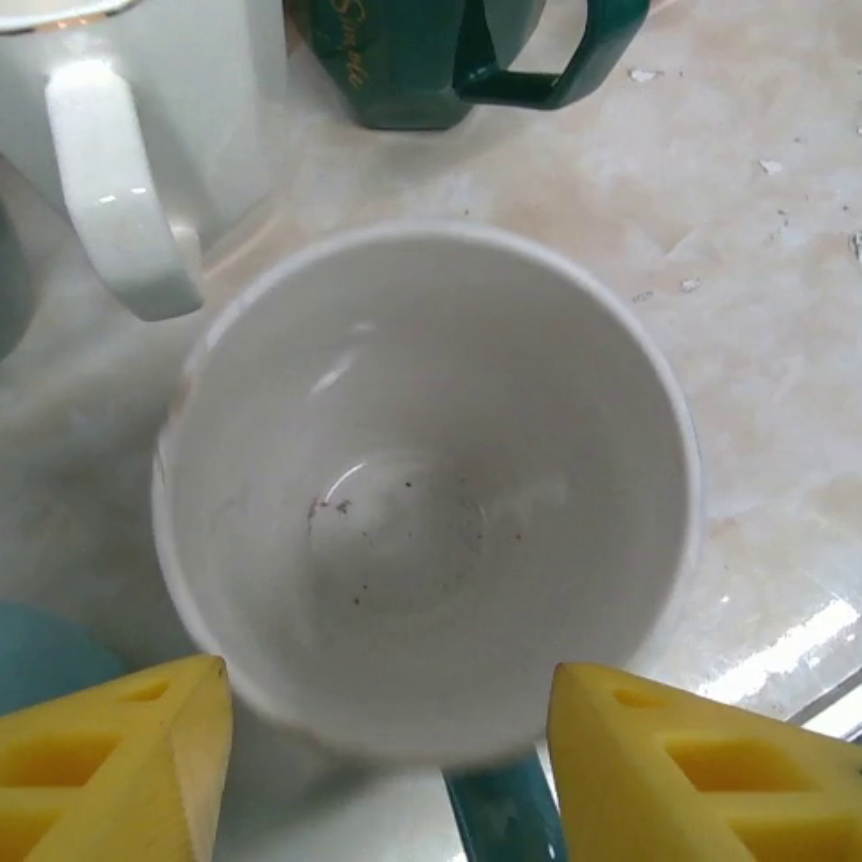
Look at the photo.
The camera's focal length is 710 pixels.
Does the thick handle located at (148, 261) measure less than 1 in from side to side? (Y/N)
Y
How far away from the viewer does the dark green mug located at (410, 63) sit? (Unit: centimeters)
Roughly 19.4 cm.
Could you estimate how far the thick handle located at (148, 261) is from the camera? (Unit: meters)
Roughly 0.125 m from the viewpoint.
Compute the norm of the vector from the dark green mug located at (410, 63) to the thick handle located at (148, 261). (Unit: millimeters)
~112 mm
